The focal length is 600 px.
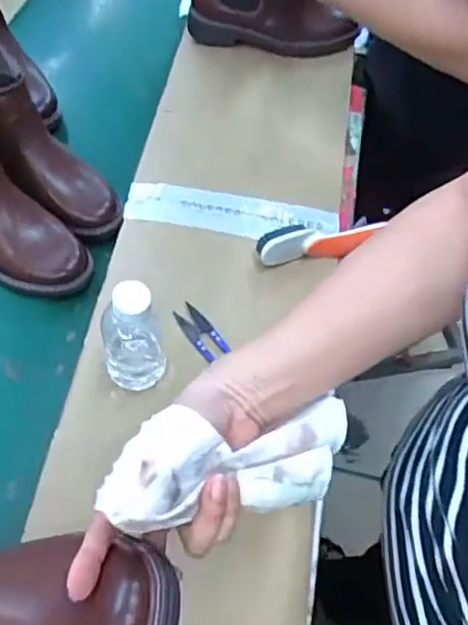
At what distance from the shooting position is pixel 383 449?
4.324ft

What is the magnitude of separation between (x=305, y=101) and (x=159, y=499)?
622 millimetres

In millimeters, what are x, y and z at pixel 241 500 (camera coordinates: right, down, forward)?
(4, 118, 386)

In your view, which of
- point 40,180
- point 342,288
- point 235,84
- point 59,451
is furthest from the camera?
point 235,84

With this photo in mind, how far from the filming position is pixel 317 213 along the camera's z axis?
703 millimetres

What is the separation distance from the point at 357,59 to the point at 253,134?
19.1 centimetres

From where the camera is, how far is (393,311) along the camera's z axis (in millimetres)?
405

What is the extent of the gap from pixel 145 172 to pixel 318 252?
293mm

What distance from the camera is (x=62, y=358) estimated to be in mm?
623

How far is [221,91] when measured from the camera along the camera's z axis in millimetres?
784

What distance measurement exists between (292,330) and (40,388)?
32.0cm

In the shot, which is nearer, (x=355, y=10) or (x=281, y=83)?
(x=355, y=10)

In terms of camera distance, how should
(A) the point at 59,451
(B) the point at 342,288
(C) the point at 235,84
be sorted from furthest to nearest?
(C) the point at 235,84, (A) the point at 59,451, (B) the point at 342,288

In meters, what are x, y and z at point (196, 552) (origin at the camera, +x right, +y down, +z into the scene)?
(-0.023, 0.144, 0.369)

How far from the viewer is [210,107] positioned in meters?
0.775

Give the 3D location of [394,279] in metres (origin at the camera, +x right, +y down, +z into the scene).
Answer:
(0.102, -0.022, 0.397)

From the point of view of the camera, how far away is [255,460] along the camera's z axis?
391 millimetres

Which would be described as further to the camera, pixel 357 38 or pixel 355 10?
pixel 357 38

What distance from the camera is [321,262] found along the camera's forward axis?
2.208ft

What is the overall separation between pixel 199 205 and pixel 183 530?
0.409m

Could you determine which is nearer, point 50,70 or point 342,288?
point 342,288

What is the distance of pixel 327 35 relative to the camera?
816 millimetres

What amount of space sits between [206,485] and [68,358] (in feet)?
1.012
